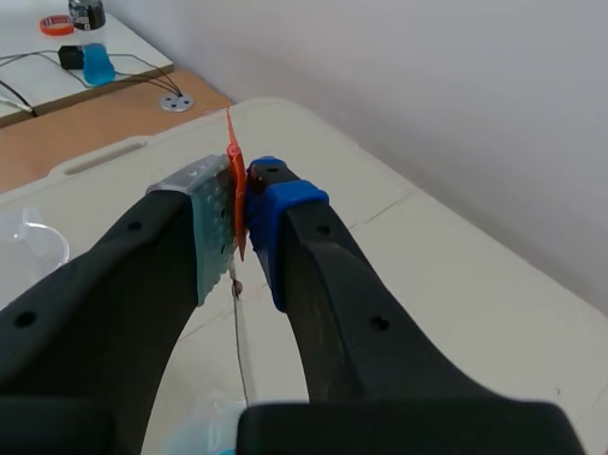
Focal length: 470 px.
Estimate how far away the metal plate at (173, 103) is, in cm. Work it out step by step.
Actual size: about 7.3 cm
Edges: (160, 104), (194, 101)
Apparent size = sqrt((194 - 160)^2 + (104 - 101)^2) = 34 px
Depth = focal length * actual size / apparent size = 470 * 7.3 / 34 = 100.9 cm
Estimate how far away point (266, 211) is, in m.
0.107
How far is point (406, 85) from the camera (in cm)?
68.9
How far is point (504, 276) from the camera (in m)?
0.467
